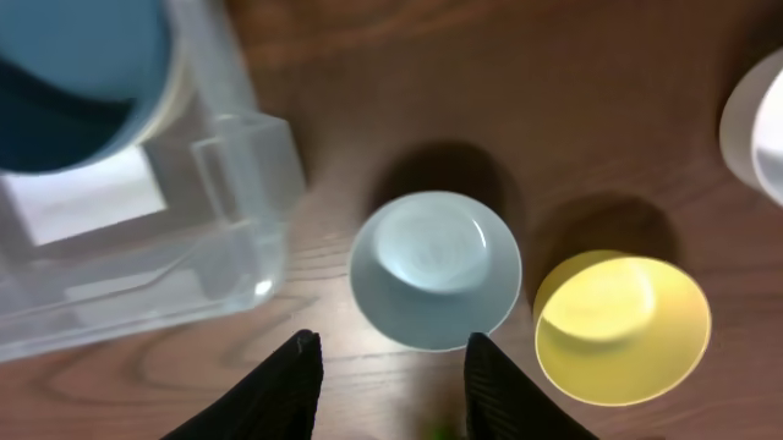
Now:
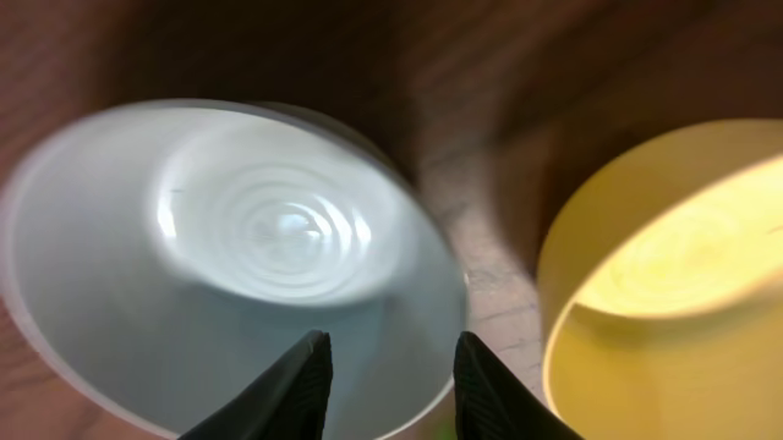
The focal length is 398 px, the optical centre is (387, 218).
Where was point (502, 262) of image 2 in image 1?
[523, 291]
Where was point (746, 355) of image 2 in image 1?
[621, 361]
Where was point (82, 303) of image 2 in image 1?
[361, 255]
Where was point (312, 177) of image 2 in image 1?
[456, 231]
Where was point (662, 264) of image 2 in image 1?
[591, 309]
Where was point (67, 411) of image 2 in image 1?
[258, 325]
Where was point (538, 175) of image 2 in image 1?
[547, 255]
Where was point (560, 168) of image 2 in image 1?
[556, 254]
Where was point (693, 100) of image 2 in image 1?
[609, 241]
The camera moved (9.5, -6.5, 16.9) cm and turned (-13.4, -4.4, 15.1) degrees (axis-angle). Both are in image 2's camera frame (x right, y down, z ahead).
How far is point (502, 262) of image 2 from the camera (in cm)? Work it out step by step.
In image 1: (523, 291)
Lens distortion: small
Corrected for the turn = (523, 291) rotated by (13.4, 4.4, -15.1) degrees = (560, 156)
Parallax in y = 156 - 262 = -106 px
Pixels from centre = 156 - 218 = -62 px
Depth = (focal length · move down - pixels from centre · move ahead) / parallax = (398 · (-6.5) - (-62) · 16.9) / (-106) = (-2587 - (-1047.8)) / (-106) = -1539.2 / (-106) = 14.5 cm
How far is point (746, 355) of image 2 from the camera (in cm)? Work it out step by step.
In image 1: (621, 361)
Lens distortion: small
Corrected for the turn = (621, 361) rotated by (13.4, 4.4, -15.1) degrees = (672, 199)
Parallax in y = 199 - 355 = -156 px
Pixels from centre = 199 - 218 = -19 px
Depth = (focal length · move down - pixels from centre · move ahead) / parallax = (398 · (-6.5) - (-19) · 16.9) / (-156) = (-2587 - (-321.1)) / (-156) = -2265.9 / (-156) = 14.5 cm
